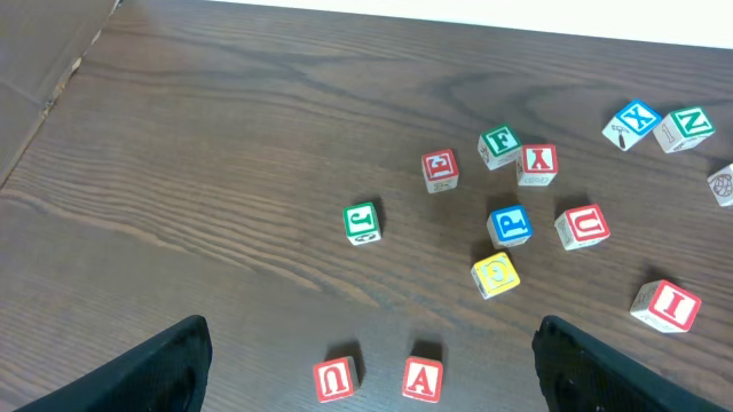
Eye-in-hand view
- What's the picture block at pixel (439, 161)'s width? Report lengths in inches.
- The picture block at pixel (439, 161) has a width of 1.3 inches.
